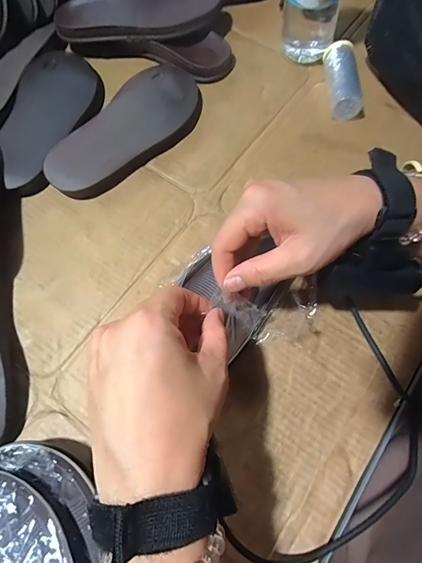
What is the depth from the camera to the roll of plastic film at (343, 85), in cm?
41.3
